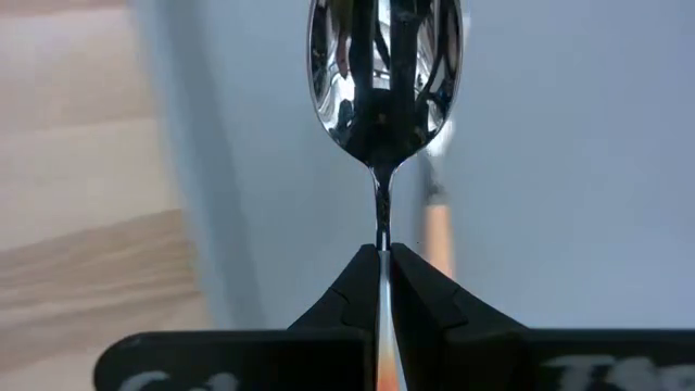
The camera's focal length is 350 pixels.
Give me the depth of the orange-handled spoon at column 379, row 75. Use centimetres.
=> 9.0 centimetres
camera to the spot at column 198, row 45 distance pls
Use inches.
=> 5.9 inches
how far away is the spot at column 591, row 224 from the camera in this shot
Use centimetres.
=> 21.6 centimetres
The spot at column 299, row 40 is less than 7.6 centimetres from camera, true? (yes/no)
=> No
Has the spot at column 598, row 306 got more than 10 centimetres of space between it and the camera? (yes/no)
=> Yes
